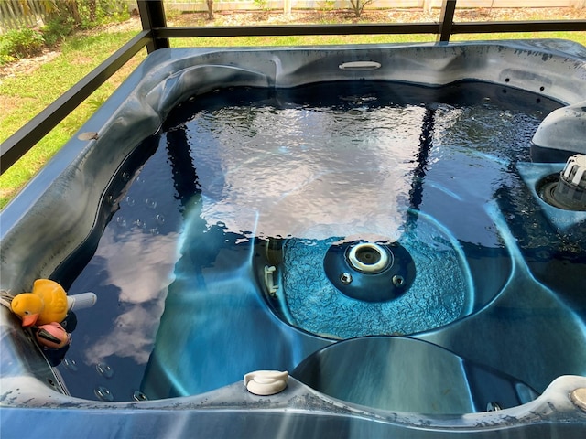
<question>Roughly how far is the white plastic knob at (265,381) from the yellow rubber duck at (41,304) in the actual scene?
A. 0.38 meters B. 0.95 meters C. 0.60 meters</question>
<answer>C</answer>
<question>Roughly how far is the spot at (482,373) from the spot at (39,312) in the actual scene?
A. 1.73 meters B. 1.03 meters</question>
<answer>B</answer>
<question>Roughly how far is the spot at (72,207) from the spot at (52,249) in the actual scene?
A. 0.03 meters B. 0.07 meters C. 0.15 meters</question>
<answer>C</answer>
<question>If you measured from the camera, would the yellow rubber duck at (41,304) or the white plastic knob at (265,381) be closer?
A. the white plastic knob B. the yellow rubber duck</question>
<answer>A</answer>
